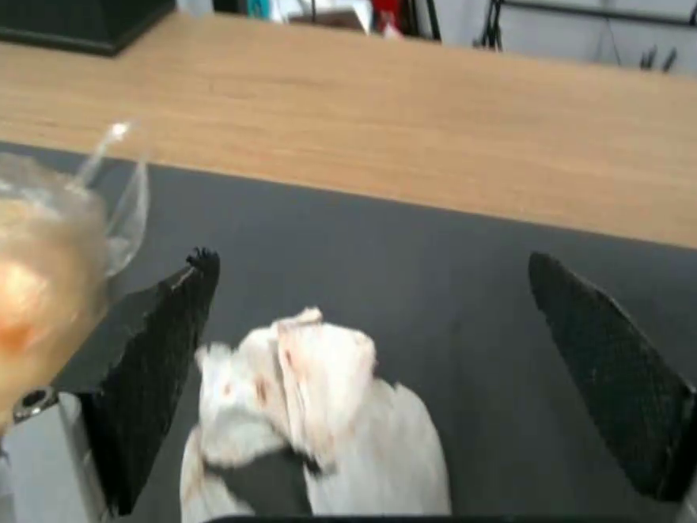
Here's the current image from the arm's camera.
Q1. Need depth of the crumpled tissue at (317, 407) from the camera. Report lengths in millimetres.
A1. around 132 millimetres

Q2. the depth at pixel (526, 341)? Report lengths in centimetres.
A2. around 17.9 centimetres

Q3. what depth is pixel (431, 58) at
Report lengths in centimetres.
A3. around 37.4 centimetres

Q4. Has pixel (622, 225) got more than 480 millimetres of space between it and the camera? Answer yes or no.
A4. no

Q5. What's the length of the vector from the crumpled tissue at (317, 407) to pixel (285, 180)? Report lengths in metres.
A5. around 0.139 metres

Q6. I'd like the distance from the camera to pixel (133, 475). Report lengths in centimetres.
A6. around 7.9 centimetres

